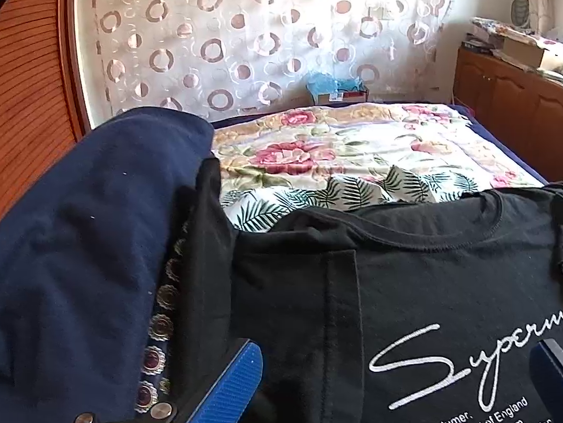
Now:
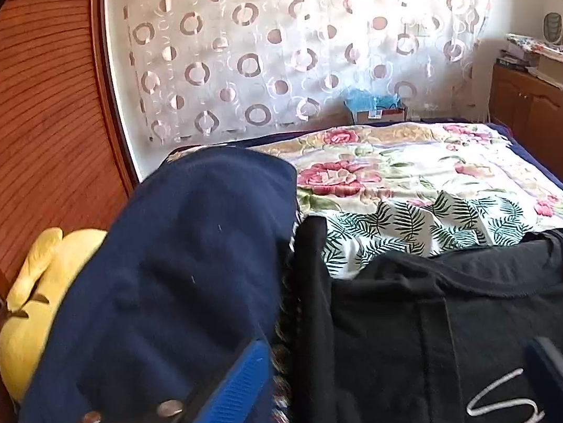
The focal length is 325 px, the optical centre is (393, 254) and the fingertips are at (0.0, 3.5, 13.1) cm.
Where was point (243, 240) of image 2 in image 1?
[141, 183]
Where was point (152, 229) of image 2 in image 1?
[68, 179]
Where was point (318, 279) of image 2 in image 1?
[204, 216]
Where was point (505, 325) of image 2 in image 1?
[422, 279]
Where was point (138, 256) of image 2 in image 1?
[53, 201]
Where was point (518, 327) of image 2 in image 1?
[438, 281]
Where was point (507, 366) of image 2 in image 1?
[420, 321]
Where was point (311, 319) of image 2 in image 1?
[192, 250]
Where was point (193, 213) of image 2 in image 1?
[104, 163]
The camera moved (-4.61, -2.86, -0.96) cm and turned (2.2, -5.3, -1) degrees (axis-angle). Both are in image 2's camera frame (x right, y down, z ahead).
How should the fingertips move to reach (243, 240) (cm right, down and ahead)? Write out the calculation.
Match in image 1: (141, 183)
Lens distortion: too large to triangulate
Estimated depth ~ 16.1 cm
Right of the camera ~ -8.1 cm
Down from the camera ~ -0.8 cm
From the fingertips = (right, down, depth) - fingertips = (-8.1, -0.8, 16.1) - (0.0, 3.5, 13.1) = (-8.1, -4.3, 3.0) cm
Is that point where the fingertips would close? no
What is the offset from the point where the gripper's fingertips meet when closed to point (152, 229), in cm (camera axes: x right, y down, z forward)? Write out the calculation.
Match in image 1: (68, 179)
Lens distortion: too large to triangulate
Estimated depth ~ 13.8 cm
Right of the camera ~ -12.9 cm
Down from the camera ~ -1.4 cm
From the fingertips = (right, down, depth) - fingertips = (-12.9, -1.4, 13.8) - (0.0, 3.5, 13.1) = (-12.9, -4.9, 0.7) cm
Is that point where the fingertips would close? no
